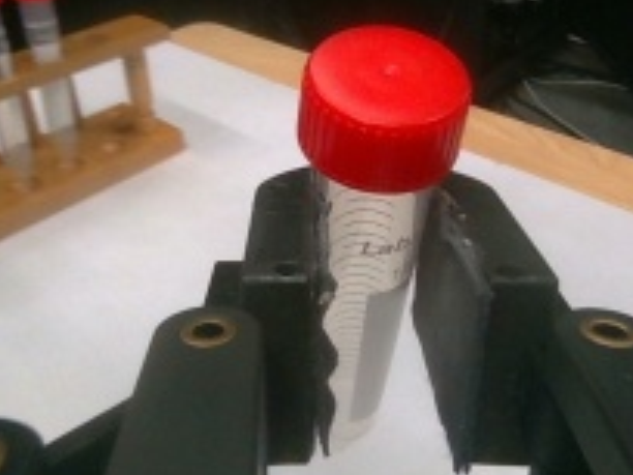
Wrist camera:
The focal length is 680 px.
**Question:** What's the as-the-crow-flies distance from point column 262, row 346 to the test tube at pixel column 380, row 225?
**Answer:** The actual distance between point column 262, row 346 and the test tube at pixel column 380, row 225 is close to 2.1 centimetres.

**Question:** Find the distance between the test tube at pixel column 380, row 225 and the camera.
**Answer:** The test tube at pixel column 380, row 225 has a depth from the camera of 7.9 centimetres.

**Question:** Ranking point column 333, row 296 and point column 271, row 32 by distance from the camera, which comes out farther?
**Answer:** For point column 333, row 296 versus point column 271, row 32, the deeper object is point column 271, row 32.

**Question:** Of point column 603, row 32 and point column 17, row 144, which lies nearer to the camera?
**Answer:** Depth-wise, of point column 603, row 32 and point column 17, row 144, the nearer is point column 17, row 144.

